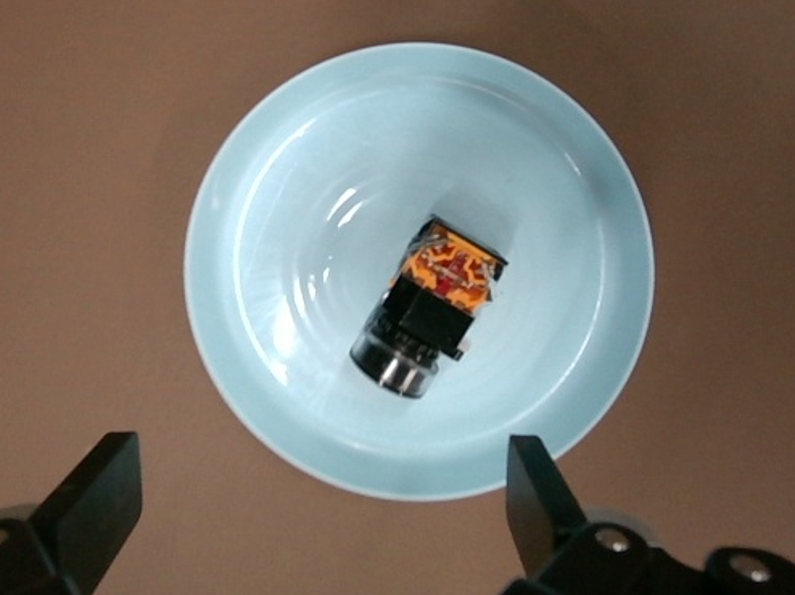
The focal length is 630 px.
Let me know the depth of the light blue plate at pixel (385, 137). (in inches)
9.9 inches.

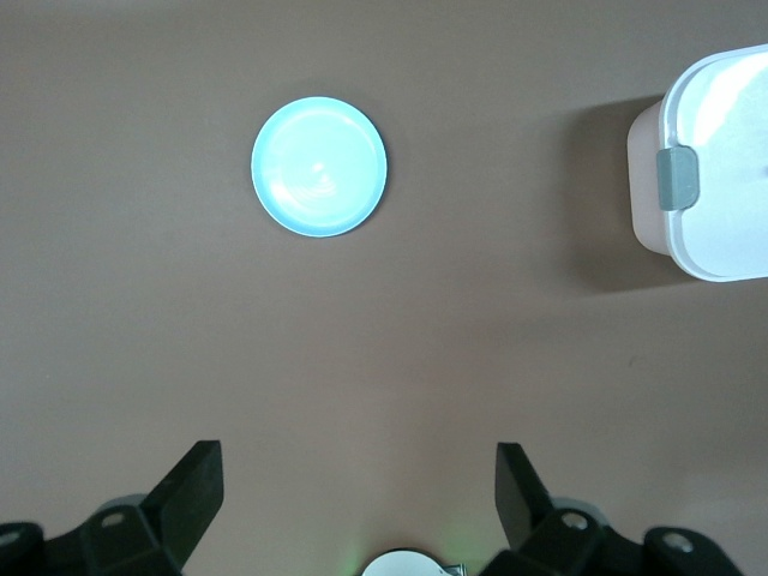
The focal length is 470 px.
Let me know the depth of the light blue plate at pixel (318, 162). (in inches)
25.3 inches.

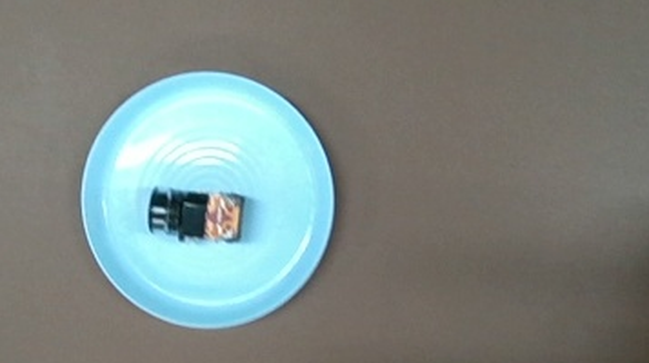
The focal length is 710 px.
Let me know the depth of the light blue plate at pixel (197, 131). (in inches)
20.5 inches.

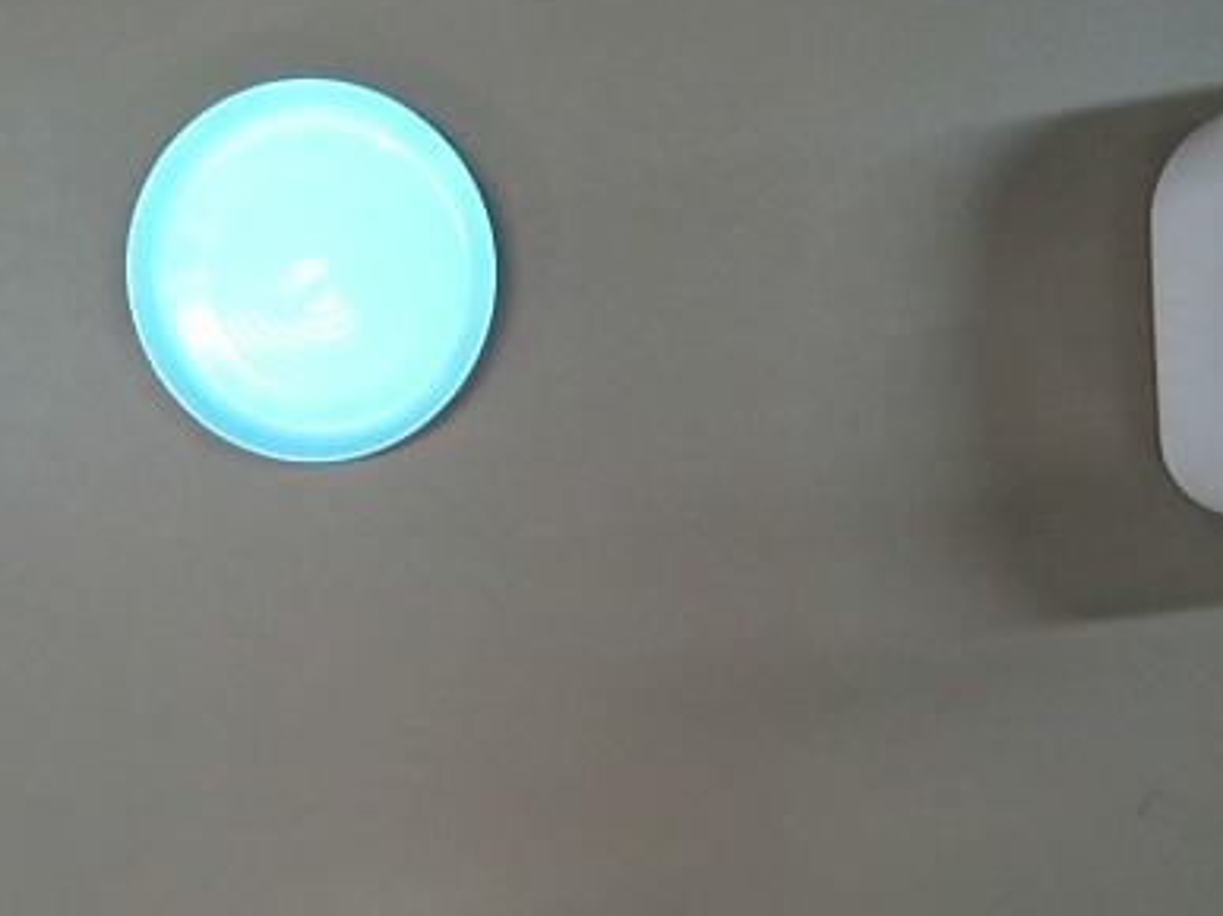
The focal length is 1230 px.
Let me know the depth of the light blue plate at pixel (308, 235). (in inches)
24.3 inches.

